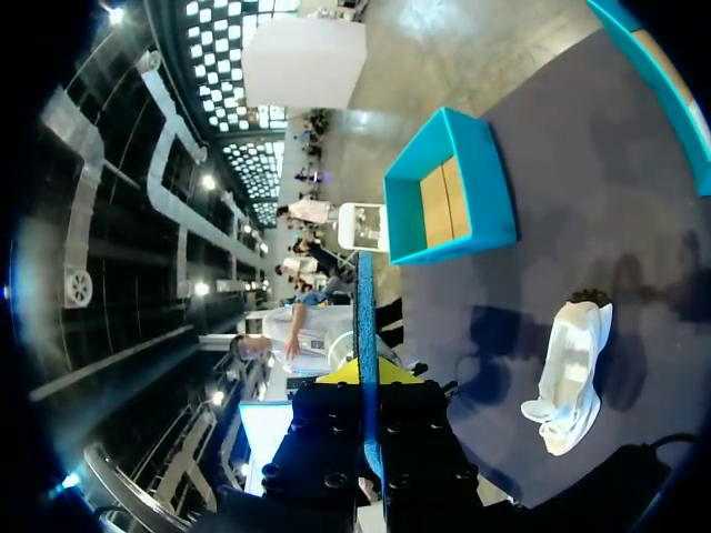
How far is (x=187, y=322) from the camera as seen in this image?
189.02 inches

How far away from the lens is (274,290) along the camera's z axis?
7.218 meters

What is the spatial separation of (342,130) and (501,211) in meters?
6.024

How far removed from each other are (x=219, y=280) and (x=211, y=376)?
3064 mm

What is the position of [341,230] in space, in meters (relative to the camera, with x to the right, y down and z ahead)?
(-0.277, -0.401, 2.169)

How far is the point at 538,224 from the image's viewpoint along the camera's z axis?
1.167 ft

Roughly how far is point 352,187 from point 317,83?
9.546 feet

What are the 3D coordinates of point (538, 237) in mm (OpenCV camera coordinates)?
(318, -68, 359)

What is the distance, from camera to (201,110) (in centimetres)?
409.9

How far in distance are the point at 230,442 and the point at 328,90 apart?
371.47 inches

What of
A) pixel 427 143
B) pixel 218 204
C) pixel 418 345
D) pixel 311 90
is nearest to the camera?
pixel 427 143

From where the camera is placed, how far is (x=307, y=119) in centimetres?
583.4

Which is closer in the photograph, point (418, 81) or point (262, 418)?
point (262, 418)

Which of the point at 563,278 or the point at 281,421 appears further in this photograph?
the point at 281,421

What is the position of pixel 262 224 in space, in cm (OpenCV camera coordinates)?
(-369.8, -164.4, 727.1)

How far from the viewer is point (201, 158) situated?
4.965 meters

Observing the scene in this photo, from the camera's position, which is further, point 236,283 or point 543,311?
point 236,283

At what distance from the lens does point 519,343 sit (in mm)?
405

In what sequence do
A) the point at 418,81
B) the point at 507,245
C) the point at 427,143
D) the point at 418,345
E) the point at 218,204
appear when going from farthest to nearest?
1. the point at 218,204
2. the point at 418,81
3. the point at 418,345
4. the point at 427,143
5. the point at 507,245

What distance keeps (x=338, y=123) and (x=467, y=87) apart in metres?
5.241

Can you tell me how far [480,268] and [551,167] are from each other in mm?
297

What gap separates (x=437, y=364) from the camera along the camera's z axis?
27.97 inches

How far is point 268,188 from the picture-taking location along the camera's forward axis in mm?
6920
